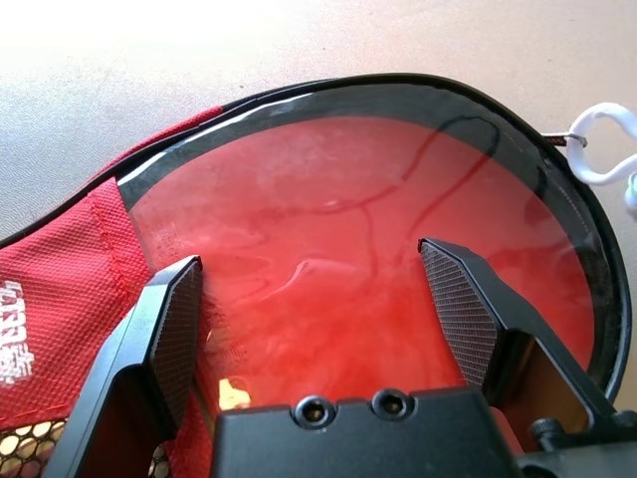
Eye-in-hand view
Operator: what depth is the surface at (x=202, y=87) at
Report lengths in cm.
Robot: ~17.0 cm.
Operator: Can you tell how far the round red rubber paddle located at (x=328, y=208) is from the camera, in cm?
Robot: ~14.3 cm.
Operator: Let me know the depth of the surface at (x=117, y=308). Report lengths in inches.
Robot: ~4.5 in.
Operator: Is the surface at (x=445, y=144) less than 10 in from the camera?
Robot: Yep.
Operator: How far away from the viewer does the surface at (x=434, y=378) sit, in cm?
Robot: ~11.8 cm.
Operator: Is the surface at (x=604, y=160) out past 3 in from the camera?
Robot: Yep.
